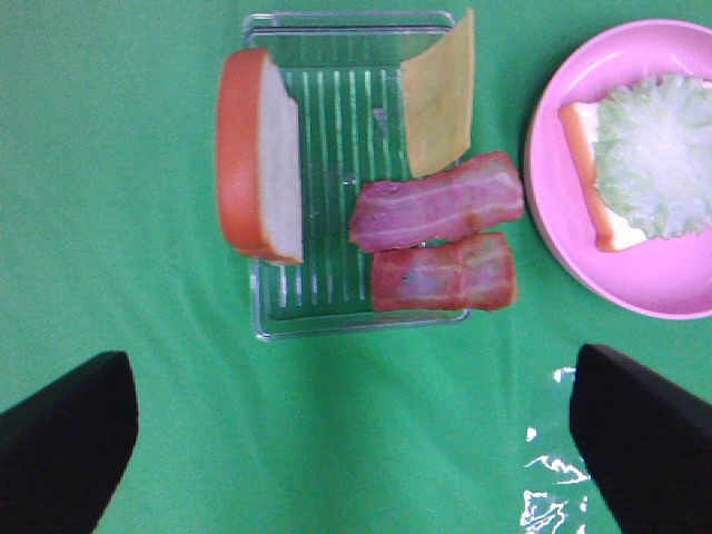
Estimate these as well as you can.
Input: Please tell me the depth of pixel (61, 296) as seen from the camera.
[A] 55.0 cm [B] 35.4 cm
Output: [B]
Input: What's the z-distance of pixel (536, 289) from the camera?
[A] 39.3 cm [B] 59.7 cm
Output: [A]
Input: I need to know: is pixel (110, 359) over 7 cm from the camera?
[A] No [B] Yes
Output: [B]
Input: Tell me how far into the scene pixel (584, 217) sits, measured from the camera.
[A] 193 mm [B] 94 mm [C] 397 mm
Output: [C]
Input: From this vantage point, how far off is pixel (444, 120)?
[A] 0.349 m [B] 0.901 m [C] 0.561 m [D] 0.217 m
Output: [A]
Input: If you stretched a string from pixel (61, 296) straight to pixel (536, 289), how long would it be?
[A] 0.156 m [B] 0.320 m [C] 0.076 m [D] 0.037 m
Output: [B]
